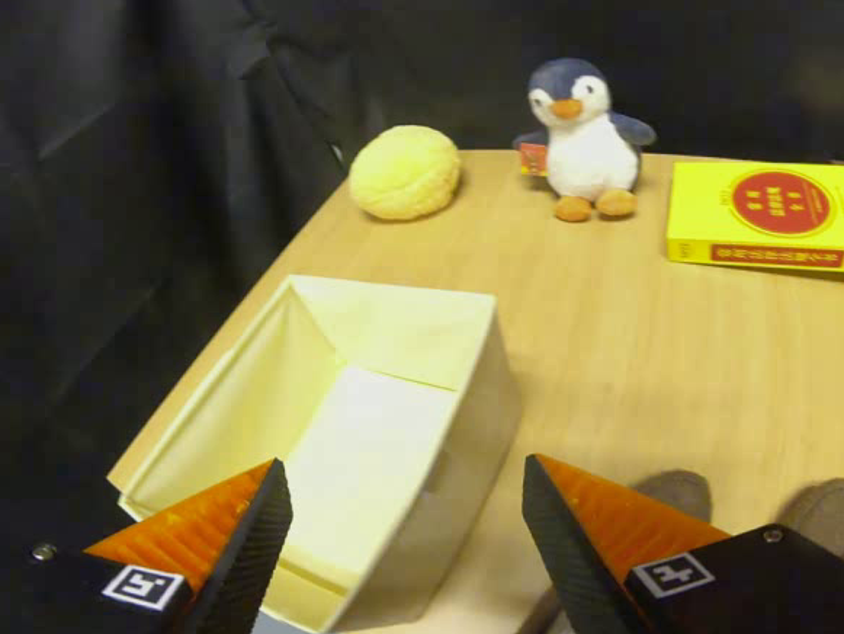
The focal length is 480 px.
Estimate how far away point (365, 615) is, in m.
0.199
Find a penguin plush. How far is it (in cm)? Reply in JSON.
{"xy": [589, 141], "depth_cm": 53.1}
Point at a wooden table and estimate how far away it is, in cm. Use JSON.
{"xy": [715, 371], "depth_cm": 36.7}
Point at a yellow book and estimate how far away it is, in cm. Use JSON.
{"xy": [772, 218], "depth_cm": 40.3}
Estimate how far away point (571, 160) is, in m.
0.551
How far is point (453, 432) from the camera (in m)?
0.265
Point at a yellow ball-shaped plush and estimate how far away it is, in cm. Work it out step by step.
Position in the image: (404, 172)
Edge pixels: (349, 173), (462, 173)
Size in the image = 462 − 349 = 113 px
Physical size ≈ 16.1 cm
Depth = focal length × physical size / size in the image = 480 × 16.1 / 113 = 68.4 cm
